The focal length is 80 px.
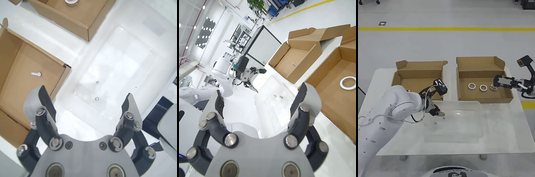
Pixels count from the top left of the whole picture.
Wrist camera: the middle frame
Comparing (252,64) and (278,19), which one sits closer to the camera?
(252,64)

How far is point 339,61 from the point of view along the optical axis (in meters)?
0.318

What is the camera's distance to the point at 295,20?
94.71 inches

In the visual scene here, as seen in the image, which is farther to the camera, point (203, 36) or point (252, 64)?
point (203, 36)

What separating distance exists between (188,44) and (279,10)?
220.81 inches

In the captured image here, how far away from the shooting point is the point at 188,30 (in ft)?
12.030

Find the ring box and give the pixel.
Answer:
(335, 104)

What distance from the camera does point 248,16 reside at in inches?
169.20

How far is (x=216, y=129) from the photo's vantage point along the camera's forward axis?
0.062 m

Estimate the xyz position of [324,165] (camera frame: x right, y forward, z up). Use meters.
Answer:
(0.168, 0.224, -0.225)

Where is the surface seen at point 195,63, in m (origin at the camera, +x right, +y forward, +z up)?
(-4.794, 4.794, 1.645)

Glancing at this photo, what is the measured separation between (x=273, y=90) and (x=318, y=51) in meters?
0.336

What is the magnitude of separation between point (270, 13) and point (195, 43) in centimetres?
479.7

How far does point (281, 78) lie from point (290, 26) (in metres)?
2.855

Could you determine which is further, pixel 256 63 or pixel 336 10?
pixel 336 10

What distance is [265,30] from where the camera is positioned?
92.4cm

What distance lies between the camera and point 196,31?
3.955m

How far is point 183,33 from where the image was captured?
135.33 inches
